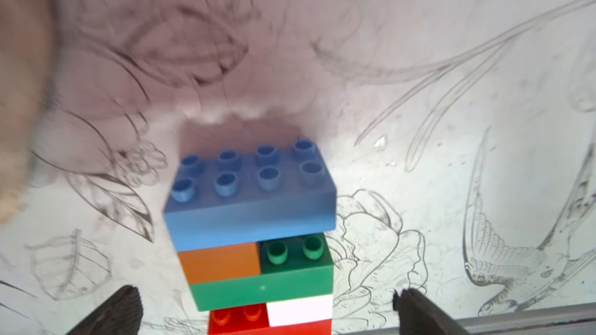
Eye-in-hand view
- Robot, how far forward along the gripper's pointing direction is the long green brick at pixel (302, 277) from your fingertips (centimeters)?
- About 2.0 cm
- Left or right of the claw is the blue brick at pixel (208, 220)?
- Left
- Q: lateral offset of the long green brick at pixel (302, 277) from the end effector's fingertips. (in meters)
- Right: 0.014 m
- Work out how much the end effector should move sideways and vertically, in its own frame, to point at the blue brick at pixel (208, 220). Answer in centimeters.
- Left: 2.4 cm and up: 2.1 cm
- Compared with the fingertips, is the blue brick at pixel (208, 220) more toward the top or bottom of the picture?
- Top
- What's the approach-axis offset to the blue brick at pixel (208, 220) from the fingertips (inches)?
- About 0.7 in
